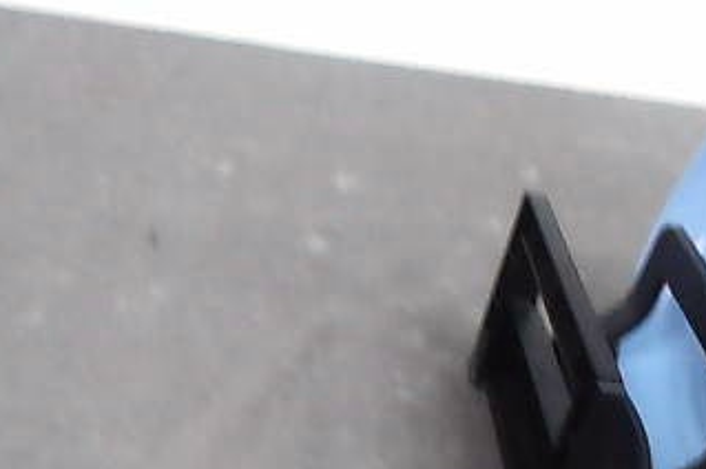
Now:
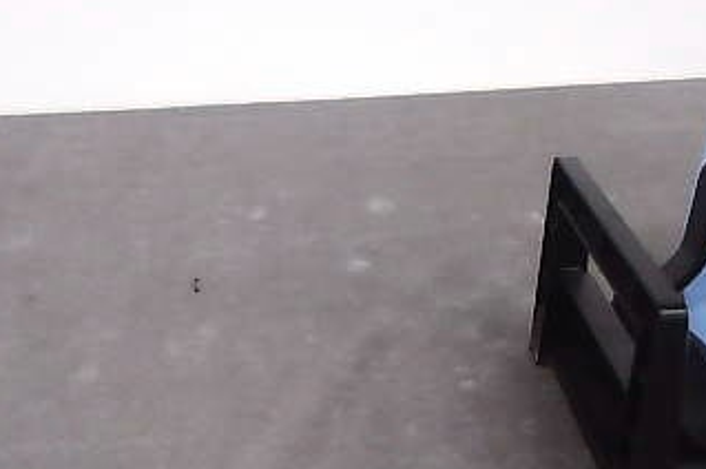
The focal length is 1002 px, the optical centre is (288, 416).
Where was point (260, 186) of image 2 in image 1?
[230, 138]
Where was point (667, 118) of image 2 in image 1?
[635, 139]
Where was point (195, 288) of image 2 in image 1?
[152, 241]
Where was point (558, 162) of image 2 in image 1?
[528, 197]
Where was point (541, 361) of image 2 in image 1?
[476, 382]
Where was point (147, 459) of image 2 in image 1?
[84, 422]
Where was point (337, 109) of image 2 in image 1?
[319, 64]
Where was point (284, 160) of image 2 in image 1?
[258, 112]
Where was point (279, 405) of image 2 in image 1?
[221, 386]
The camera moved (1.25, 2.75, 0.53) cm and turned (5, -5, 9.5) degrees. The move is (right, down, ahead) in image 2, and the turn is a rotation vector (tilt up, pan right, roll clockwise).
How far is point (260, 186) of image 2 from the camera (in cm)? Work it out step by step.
Same point in image 1: (230, 138)
Lens distortion: small
Without the rotation = (230, 138) rotated by (-5, 5, -9.5) degrees = (281, 236)
Disparity in y = 236 − 186 = 50 px
Pixels from centre = 236 − 416 = -180 px
Depth = (focal length × move down − pixels from centre × move ahead) ÷ disparity = (1002 × 2.75 − (-180) × 0.53) ÷ 50 = (2755.5 − (-95.4)) ÷ 50 = 2850.9 ÷ 50 = 57.0 cm
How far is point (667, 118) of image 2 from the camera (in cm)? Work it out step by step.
Same point in image 1: (635, 139)
Lens distortion: small
Without the rotation = (635, 139) rotated by (-5, 5, -9.5) degrees = (682, 163)
Disparity in y = 163 − 118 = 45 px
Pixels from centre = 163 − 416 = -253 px
Depth = (focal length × move down − pixels from centre × move ahead) ÷ disparity = (1002 × 2.75 − (-253) × 0.53) ÷ 45 = (2755.5 − (-134.09)) ÷ 45 = 2889.59 ÷ 45 = 64.2 cm
